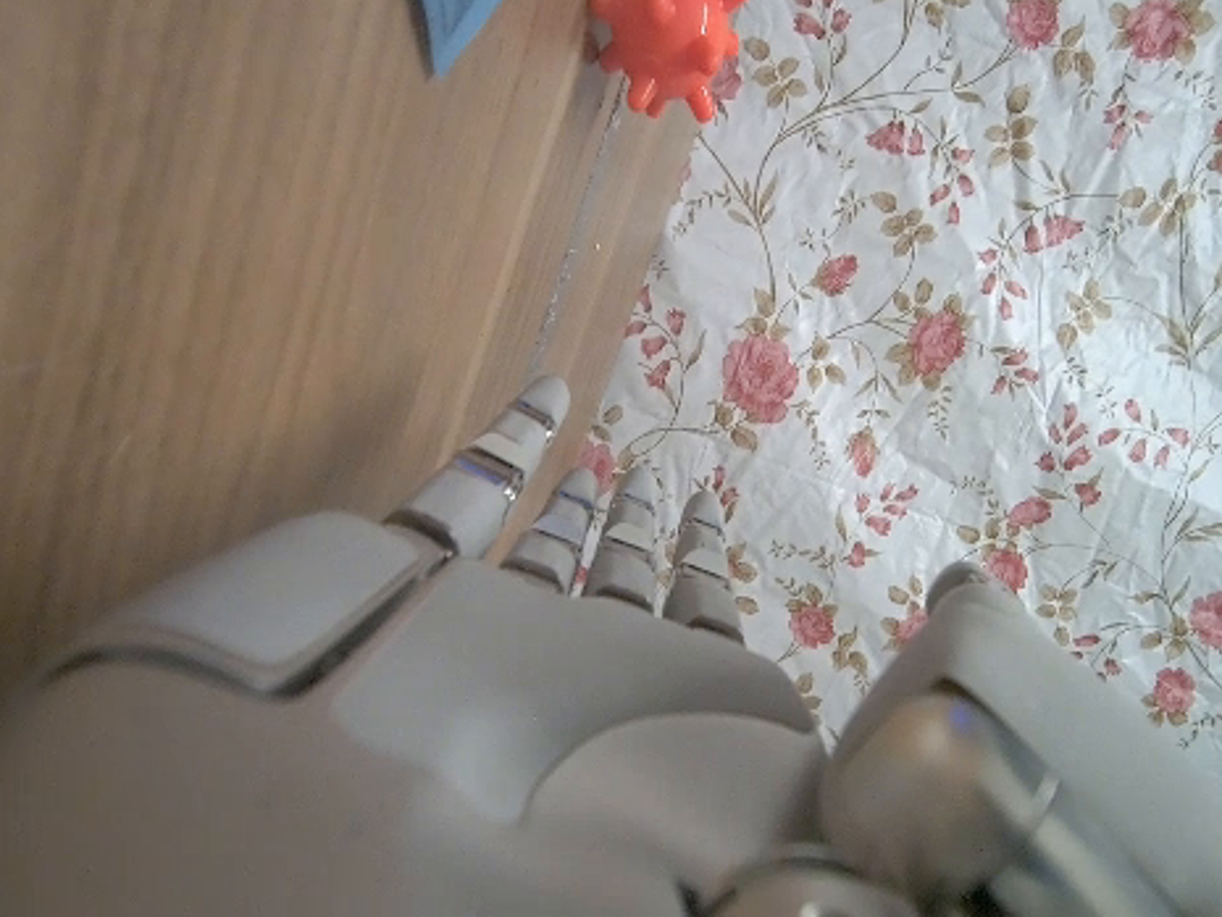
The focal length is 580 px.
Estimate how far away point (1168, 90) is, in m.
0.550
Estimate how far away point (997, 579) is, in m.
0.623
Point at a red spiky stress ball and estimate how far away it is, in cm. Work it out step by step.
Pixel: (668, 9)
Edge pixels: (608, 47), (737, 47)
Apparent size = 737 - 608 = 129 px
Actual size ≈ 5.4 cm
Distance from the camera = focal length × actual size / apparent size = 580 × 5.4 / 129 = 24.3 cm
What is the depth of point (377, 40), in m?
0.133
